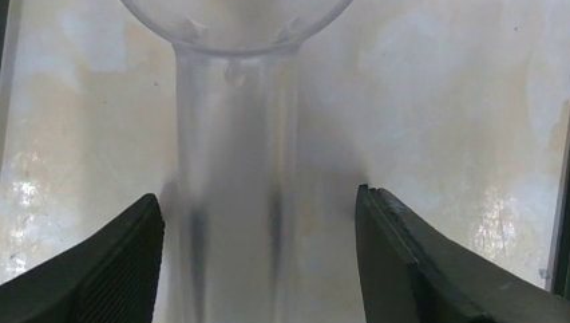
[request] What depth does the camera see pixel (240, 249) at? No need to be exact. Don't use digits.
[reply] Sixteen centimetres.
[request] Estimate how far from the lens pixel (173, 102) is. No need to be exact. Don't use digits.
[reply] Fifteen centimetres.
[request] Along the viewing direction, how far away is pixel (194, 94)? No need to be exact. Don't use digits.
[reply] Fifteen centimetres.
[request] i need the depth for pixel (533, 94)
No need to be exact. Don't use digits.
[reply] Fifteen centimetres.
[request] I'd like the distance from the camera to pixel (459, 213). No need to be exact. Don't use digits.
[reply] Sixteen centimetres.
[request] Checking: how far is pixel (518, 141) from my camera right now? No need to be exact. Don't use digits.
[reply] Sixteen centimetres.
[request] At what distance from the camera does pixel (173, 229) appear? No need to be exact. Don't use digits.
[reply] Sixteen centimetres.
